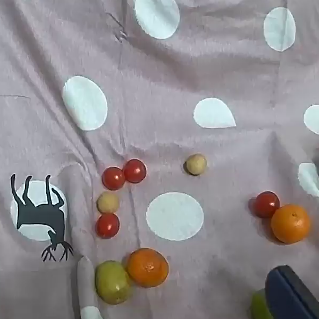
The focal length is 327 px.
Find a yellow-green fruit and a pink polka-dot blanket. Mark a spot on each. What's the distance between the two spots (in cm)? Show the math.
Yellow-green fruit: pixel (112, 281), depth ≈ 29.6 cm
Pink polka-dot blanket: pixel (186, 66), depth ≈ 44.1 cm
Gap in the image plane ≈ 27.2 cm
Depth gap = 44.1 − 29.6 = 14.5 cm
Total distance = √(gap in the image plane² + depth gap²) = √(27.2² + 14.5²) = 30.8 cm
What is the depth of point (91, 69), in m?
0.416
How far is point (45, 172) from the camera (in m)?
0.384
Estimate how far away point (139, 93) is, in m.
0.447
